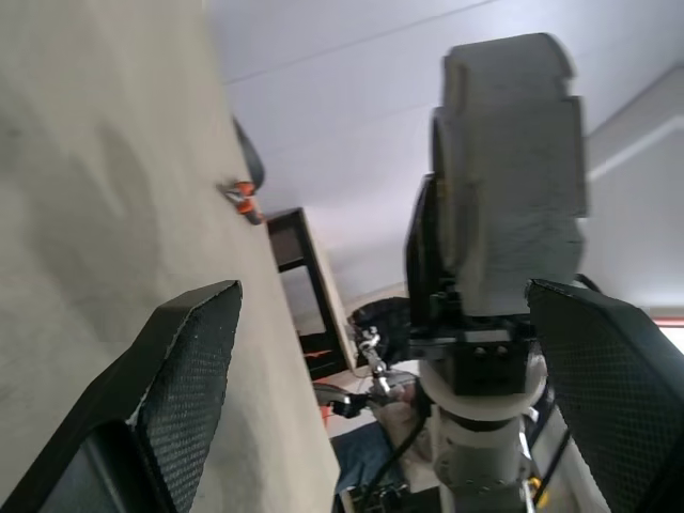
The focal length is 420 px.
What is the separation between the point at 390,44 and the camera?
0.866m

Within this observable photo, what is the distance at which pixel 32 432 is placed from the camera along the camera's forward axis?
113 mm

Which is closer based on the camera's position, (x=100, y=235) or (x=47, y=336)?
(x=47, y=336)

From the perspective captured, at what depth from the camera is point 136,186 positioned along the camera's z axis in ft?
0.750

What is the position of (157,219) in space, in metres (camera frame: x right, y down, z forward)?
(-0.108, -0.024, 0.243)

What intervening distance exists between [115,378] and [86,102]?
0.195 metres

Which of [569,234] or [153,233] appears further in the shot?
[153,233]

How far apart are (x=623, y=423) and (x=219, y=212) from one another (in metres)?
0.372

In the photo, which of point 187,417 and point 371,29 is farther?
point 371,29

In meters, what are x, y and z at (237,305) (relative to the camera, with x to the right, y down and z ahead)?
(-0.026, 0.011, 0.105)

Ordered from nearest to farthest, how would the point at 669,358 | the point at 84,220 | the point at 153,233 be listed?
the point at 669,358, the point at 84,220, the point at 153,233

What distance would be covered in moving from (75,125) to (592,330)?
0.214 metres

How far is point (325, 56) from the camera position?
84.0 centimetres

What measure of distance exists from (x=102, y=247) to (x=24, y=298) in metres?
0.055

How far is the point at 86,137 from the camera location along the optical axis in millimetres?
192

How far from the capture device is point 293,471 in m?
0.354

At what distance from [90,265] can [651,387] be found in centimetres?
18.1

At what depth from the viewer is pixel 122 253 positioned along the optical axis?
193 millimetres

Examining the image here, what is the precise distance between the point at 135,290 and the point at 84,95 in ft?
0.332

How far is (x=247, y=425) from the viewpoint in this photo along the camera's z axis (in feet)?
0.925

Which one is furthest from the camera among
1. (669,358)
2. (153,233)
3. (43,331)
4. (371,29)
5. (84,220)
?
(371,29)

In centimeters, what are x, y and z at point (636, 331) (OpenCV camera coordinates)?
(4.9, 1.2, 6.9)

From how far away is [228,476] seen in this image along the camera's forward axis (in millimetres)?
228
